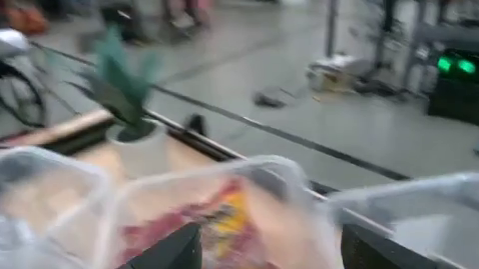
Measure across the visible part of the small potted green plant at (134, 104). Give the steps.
Real size ≈ 20.7 cm
Endpoints: (97, 44), (165, 152)
Size in pixels = √((165 − 97)² + (152 − 44)²) = 128 px
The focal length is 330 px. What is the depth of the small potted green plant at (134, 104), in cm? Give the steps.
Distance from the camera = focal length × real size ÷ size in pixels = 330 × 20.7 ÷ 128 = 53.4 cm
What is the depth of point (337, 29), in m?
3.476
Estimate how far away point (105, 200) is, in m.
0.338
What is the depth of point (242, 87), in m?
3.257
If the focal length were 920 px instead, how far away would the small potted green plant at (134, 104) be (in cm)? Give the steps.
Distance from the camera = focal length × real size ÷ size in pixels = 920 × 20.7 ÷ 128 = 148.8 cm
